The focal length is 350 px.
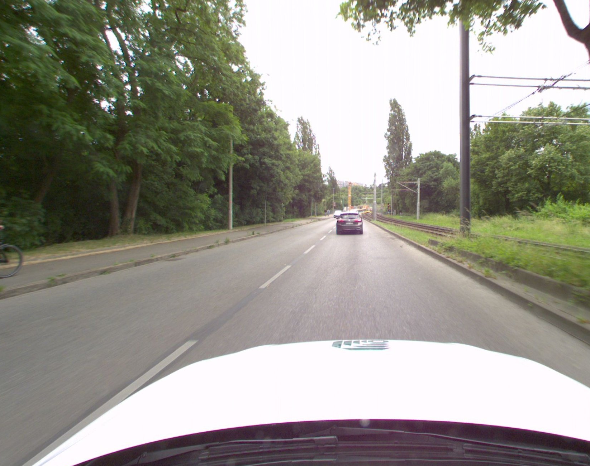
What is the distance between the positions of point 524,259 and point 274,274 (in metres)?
5.72

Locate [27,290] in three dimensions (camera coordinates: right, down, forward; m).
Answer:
(-5.31, 1.11, 8.24)

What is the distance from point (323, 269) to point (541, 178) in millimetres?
32119

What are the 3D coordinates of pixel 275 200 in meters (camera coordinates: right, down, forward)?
(-1.85, -3.46, 37.56)

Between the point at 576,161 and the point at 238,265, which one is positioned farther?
the point at 576,161

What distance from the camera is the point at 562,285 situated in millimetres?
4706

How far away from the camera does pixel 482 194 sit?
3951 cm

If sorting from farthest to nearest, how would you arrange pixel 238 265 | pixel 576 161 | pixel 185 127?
pixel 576 161 > pixel 185 127 > pixel 238 265

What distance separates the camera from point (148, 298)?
7051mm

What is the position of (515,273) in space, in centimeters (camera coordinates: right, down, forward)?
(427, 80, 618)

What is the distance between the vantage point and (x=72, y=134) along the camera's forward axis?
1104cm

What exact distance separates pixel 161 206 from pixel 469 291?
16496 mm

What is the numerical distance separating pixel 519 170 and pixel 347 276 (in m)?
31.5

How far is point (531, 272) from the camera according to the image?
223 inches

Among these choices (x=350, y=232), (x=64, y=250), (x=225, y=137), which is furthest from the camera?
(x=350, y=232)

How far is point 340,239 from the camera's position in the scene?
62.8 ft

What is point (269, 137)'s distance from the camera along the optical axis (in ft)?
85.3

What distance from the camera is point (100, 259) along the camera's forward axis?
12.0m

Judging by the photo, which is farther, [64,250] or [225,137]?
[225,137]

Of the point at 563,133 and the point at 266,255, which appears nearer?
the point at 266,255

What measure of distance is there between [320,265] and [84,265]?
252 inches

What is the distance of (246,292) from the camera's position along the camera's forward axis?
714 cm

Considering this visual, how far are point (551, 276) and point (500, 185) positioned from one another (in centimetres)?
3577
